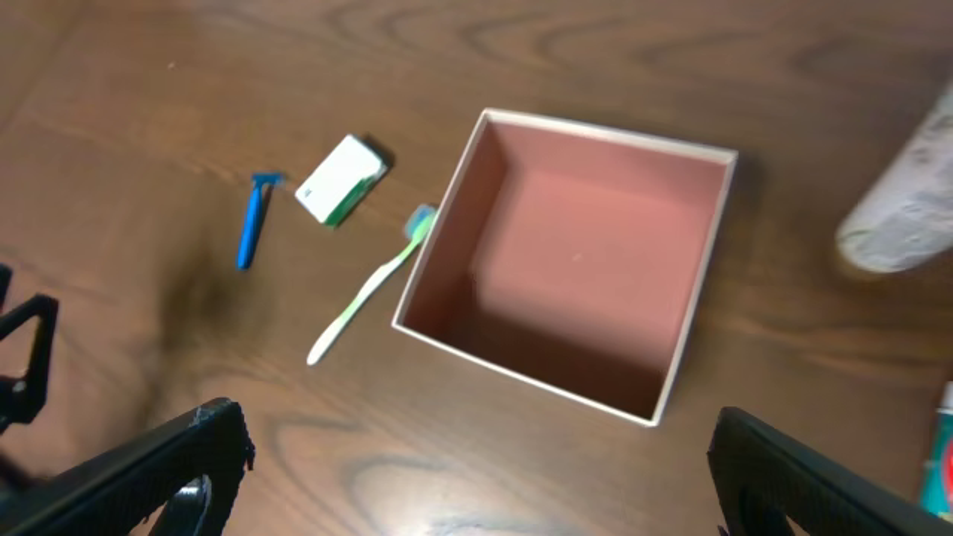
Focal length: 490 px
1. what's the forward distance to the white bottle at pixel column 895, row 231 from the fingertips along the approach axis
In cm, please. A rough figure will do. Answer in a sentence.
Depth-wise, along the approach, the white bottle at pixel column 895, row 231 lies in front of the fingers by 20 cm.
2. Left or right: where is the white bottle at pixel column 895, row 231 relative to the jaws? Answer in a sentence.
To grasp the white bottle at pixel column 895, row 231, the jaws have to slide right.
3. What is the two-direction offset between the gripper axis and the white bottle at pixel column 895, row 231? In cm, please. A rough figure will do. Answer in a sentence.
The alignment correction needed for the white bottle at pixel column 895, row 231 in the gripper's frame is 26 cm to the right and 3 cm down.
